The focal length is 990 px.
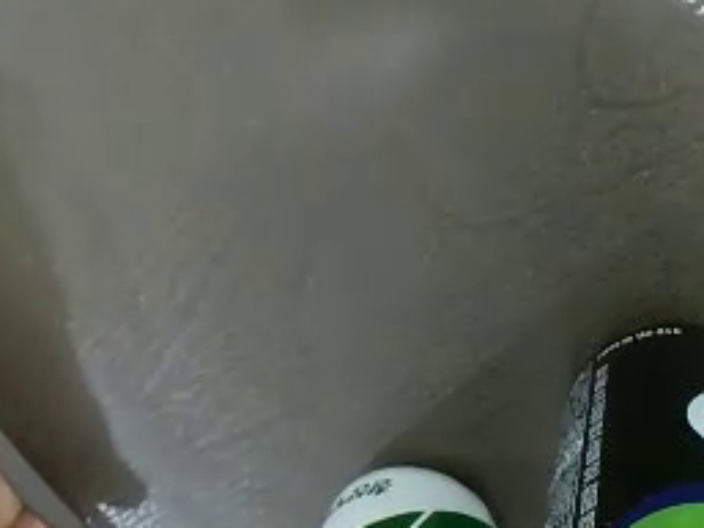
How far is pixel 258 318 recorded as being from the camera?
260 millimetres

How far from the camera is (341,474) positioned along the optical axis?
0.268 meters

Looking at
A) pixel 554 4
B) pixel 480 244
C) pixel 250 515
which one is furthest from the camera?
pixel 250 515

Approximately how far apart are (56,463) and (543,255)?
17.9 centimetres

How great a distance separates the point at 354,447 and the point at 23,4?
0.147 meters

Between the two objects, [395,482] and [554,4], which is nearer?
[554,4]

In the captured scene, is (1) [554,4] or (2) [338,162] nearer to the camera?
(1) [554,4]

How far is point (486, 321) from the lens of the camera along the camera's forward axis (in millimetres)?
244

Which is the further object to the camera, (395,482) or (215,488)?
(215,488)

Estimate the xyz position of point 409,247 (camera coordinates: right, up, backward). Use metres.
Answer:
(0.014, 0.004, -0.244)

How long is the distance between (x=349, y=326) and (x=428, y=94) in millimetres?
63

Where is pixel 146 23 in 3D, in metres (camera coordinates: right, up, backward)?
(-0.053, 0.060, -0.242)

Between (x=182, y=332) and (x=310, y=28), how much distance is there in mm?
89

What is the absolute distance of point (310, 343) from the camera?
0.848 feet

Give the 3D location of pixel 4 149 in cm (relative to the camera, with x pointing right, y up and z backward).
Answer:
(-9.6, 3.2, -26.3)

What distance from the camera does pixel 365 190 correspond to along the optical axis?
0.242 metres

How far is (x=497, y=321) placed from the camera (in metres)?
0.244

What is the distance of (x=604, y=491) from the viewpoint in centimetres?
14.6

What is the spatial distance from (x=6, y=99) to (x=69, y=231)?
1.56 inches

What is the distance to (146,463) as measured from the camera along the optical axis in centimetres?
30.2

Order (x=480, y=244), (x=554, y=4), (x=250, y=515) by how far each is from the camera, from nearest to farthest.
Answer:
(x=554, y=4)
(x=480, y=244)
(x=250, y=515)

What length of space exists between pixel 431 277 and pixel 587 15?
7.4cm

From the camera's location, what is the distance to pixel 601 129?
0.224 meters
